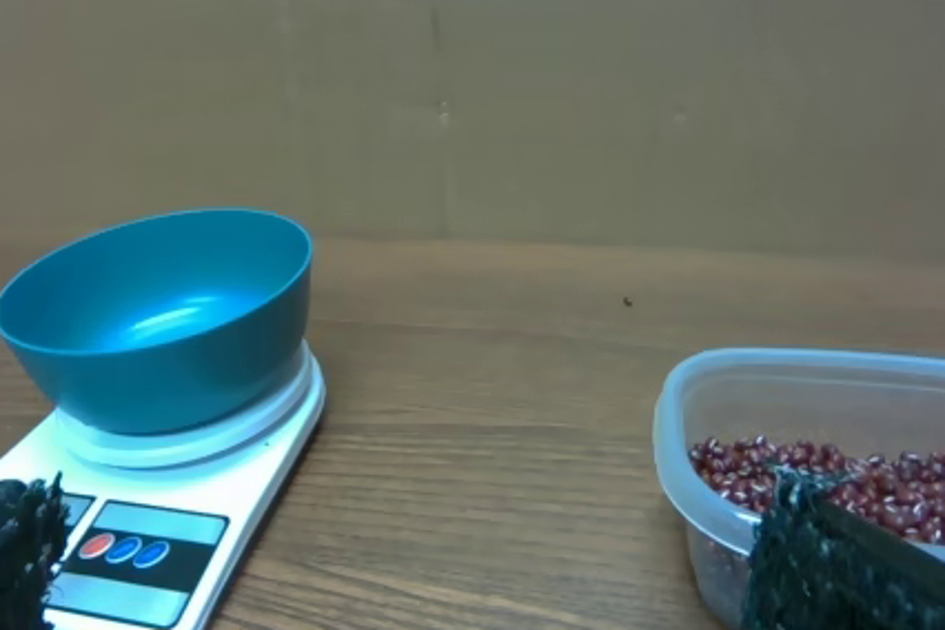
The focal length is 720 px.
In this image, the white scale at column 169, row 495 sits on the gripper's left.
Right now, the bowl at column 149, row 318 is 40 centimetres from the gripper tips.
